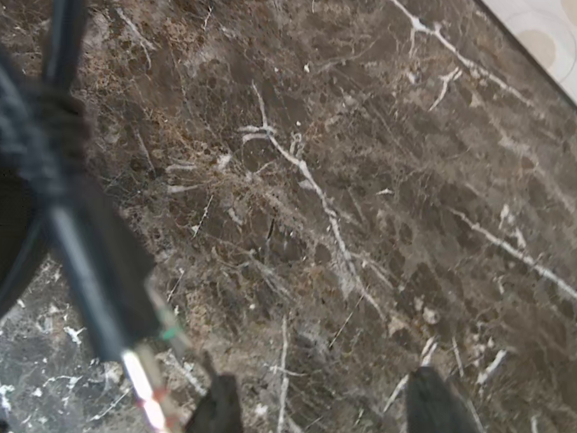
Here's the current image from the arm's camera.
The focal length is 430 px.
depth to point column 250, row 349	0.349 m
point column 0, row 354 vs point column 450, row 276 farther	Point column 450, row 276
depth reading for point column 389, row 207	0.397 m
